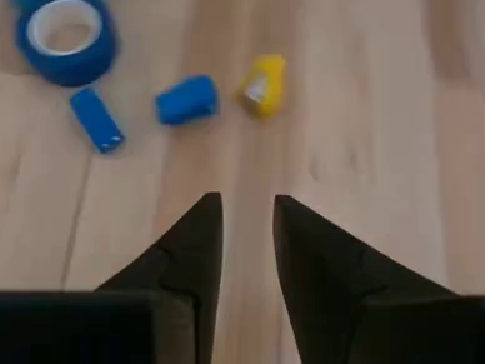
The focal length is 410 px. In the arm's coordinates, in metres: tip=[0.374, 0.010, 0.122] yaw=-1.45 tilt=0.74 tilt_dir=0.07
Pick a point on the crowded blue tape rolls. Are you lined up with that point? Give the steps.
Crowded blue tape rolls: pixel (66, 38)
Where the gripper would land if it went straight down: (217, 260)
Gap right in the image ≈ -0.105 m
Gap up in the image ≈ 0.150 m
Image right, in the arm's axes = (cos(yaw), sin(yaw)) = (cos(-1.45), sin(-1.45)) = (0.121, -0.993)
Image up, in the arm's axes = (-sin(yaw), cos(yaw)) = (0.993, 0.121)
Move = gap right × image right + gap up × image up = -0.105 × (0.121, -0.993) + 0.150 × (0.993, 0.121) = (0.136, 0.122) m
Goal = tip + move = (0.374, 0.010) + (0.136, 0.122) = (0.510, 0.132) m
Distance to move = √(0.136² + 0.122²) = 0.183 m
Lined up (within 0.02 m)? 0.183 ≥ 0.02, so no
